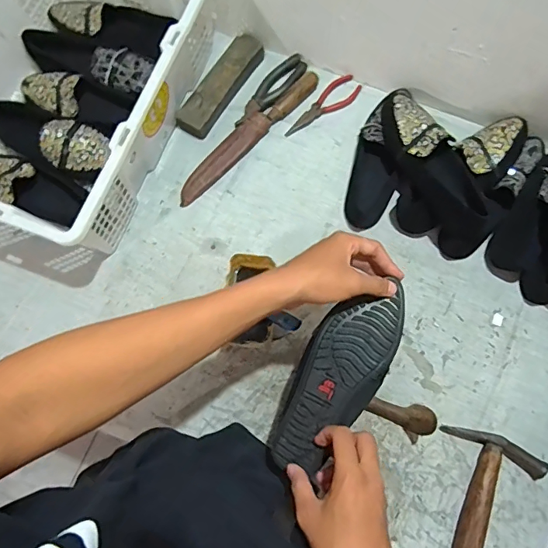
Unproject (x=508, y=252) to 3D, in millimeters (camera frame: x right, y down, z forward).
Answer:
(359, -33, 697)

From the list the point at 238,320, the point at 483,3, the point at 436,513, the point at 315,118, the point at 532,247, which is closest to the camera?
the point at 238,320

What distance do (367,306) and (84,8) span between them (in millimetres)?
702

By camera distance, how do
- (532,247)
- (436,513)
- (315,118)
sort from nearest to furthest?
(436,513)
(532,247)
(315,118)

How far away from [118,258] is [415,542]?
58.5 centimetres

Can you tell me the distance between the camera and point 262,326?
61.5 centimetres

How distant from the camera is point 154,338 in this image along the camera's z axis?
38.1cm

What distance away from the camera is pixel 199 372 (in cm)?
67.9

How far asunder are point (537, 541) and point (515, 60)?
2.112 ft

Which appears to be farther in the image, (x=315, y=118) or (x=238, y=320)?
(x=315, y=118)

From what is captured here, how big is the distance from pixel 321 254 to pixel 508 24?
1.329 feet

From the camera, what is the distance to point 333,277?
44.8cm

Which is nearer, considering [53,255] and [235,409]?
[235,409]

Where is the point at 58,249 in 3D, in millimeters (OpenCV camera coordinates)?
(-340, -39, 735)

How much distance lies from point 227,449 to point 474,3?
0.620 metres

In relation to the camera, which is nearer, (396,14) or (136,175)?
(396,14)

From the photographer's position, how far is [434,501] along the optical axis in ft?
2.050

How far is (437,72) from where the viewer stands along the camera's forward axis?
69.3 cm

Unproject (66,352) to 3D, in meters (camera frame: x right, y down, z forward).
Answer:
(-0.160, 0.060, 0.359)

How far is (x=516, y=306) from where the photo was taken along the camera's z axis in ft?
2.241

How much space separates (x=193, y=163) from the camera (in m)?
0.775

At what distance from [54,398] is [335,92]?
2.130ft

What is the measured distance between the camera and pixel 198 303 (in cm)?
40.9
